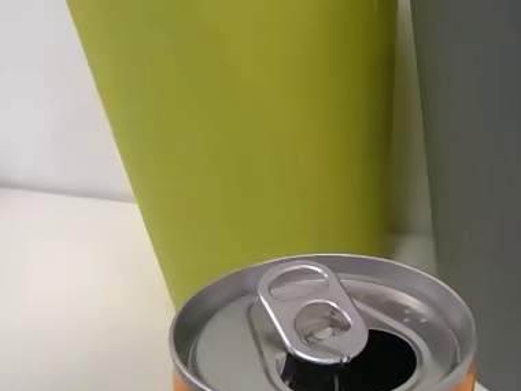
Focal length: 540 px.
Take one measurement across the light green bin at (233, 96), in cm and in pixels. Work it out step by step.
True span: about 16.3 cm
Edge pixels: (113, 128), (394, 59)
Span in the image = sqrt((394 - 113)^2 + (128 - 59)^2) = 289 px
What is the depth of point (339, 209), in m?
0.316
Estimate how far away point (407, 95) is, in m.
0.394
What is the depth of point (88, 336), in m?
0.366
